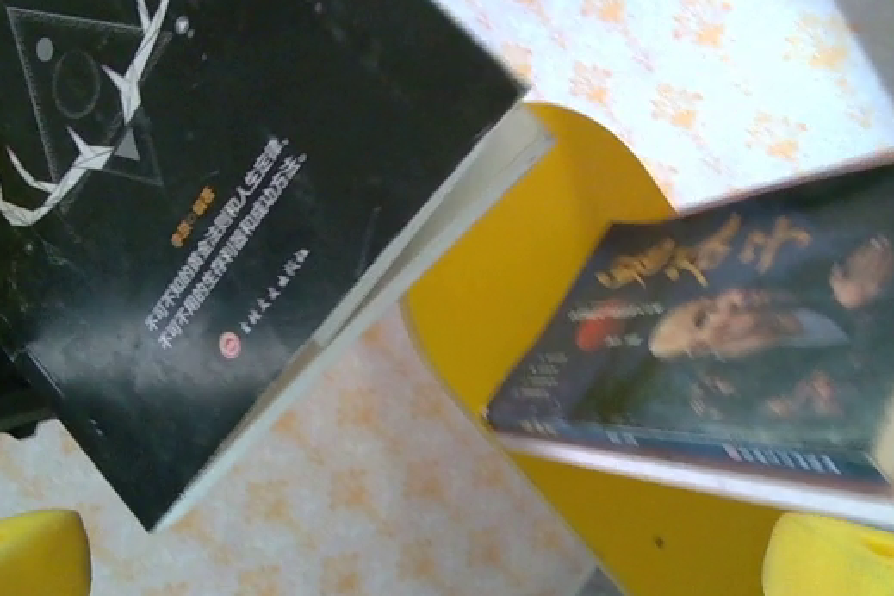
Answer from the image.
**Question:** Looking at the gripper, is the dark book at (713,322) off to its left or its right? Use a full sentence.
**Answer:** In the photo, the dark book at (713,322) is found to the right of the gripper.

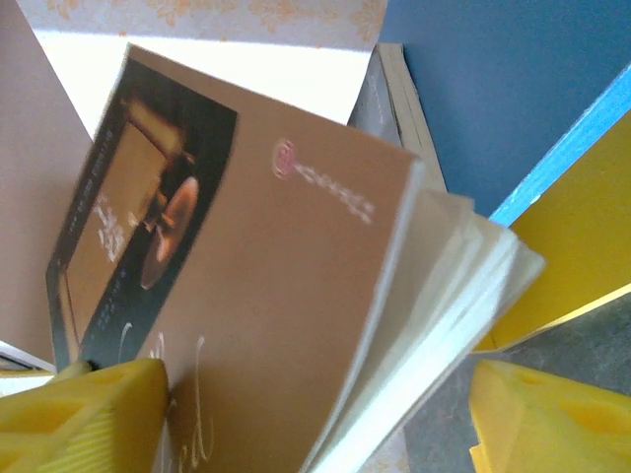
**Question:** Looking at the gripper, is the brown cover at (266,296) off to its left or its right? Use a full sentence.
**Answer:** In the photo, the brown cover at (266,296) is found to the left of the gripper.

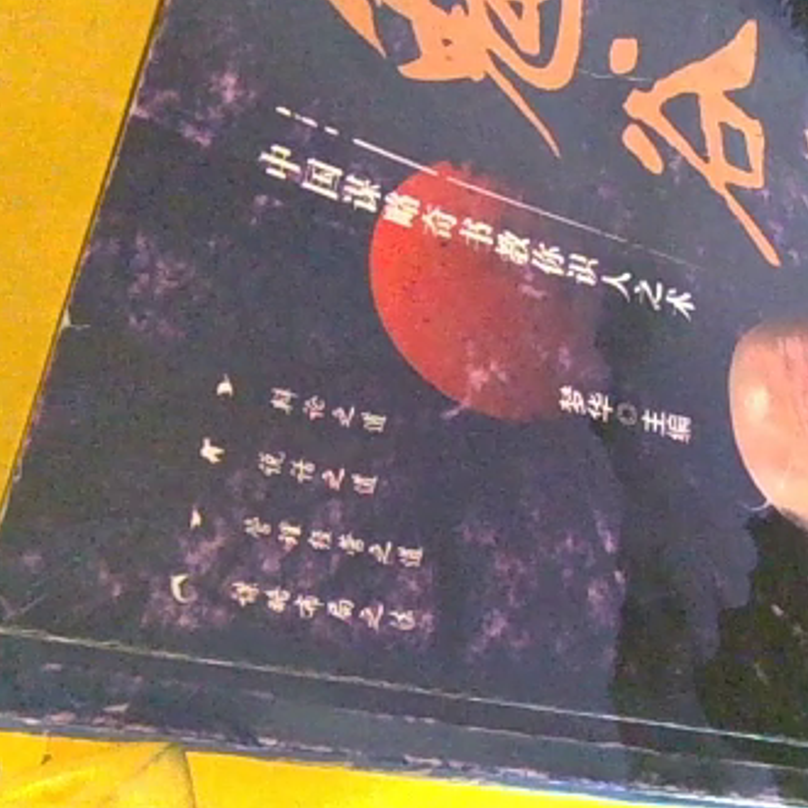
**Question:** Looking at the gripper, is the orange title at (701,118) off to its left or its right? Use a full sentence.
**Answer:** In the photo, the orange title at (701,118) is found to the right of the gripper.

